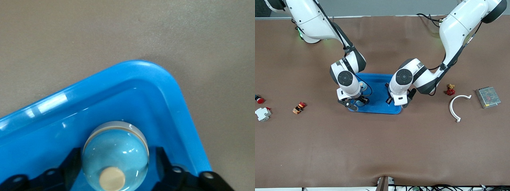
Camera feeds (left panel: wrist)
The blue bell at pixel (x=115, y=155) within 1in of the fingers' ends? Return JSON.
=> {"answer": false}
